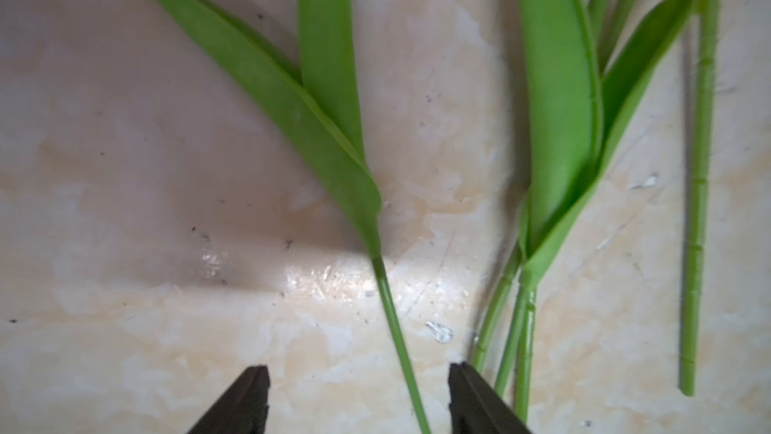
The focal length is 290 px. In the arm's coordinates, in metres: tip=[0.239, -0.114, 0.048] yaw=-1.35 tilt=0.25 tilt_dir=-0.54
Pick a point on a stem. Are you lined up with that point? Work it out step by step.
Stem: pixel (380, 271)
Spot straight below the gripper: (342, 309)
Offset right in the image ≈ 0.017 m
Offset up in the image ≈ 0.018 m
Image right, in the arm's axes = (cos(yaw), sin(yaw)) = (cos(-1.35), sin(-1.35)) = (0.219, -0.976)
Image up, in the arm's axes = (-sin(yaw), cos(yaw)) = (0.976, 0.219)
Move = offset right × image right + offset up × image up = 0.017 × (0.219, -0.976) + 0.018 × (0.976, 0.219) = (0.021, -0.013) m
Target = tip + move = (0.239, -0.114) + (0.021, -0.013) = (0.260, -0.127) m
Distance to move = √(0.021² + (-0.013)²) = 0.025 m
Lined up (within 0.02 m)? 0.025 ≥ 0.02, so no
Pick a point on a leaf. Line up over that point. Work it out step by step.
Leaf: pixel (325, 14)
Spot straight below the gripper: (342, 309)
Offset right in the image ≈ -0.005 m
Offset up in the image ≈ 0.105 m
Image right, in the arm's axes = (cos(yaw), sin(yaw)) = (cos(-1.35), sin(-1.35)) = (0.219, -0.976)
Image up, in the arm's axes = (-sin(yaw), cos(yaw)) = (0.976, 0.219)
Move = offset right × image right + offset up × image up = -0.005 × (0.219, -0.976) + 0.105 × (0.976, 0.219) = (0.101, 0.028) m
Target = tip + move = (0.239, -0.114) + (0.101, 0.028) = (0.340, -0.086) m
Distance to move = √(0.101² + 0.028²) = 0.105 m
Lined up before moving (within 0.02 m)? 0.105 ≥ 0.02, so no
